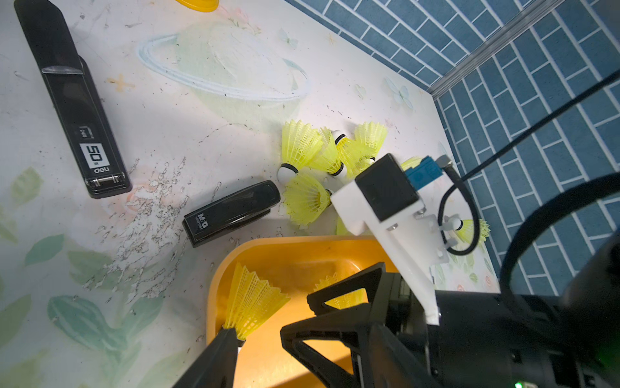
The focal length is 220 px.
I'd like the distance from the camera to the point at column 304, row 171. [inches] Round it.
Depth: 13 inches.
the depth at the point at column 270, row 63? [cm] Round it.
The point at column 270, row 63 sits about 38 centimetres away.
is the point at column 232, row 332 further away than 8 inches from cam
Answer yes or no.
No
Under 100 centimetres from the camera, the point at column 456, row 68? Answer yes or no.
Yes
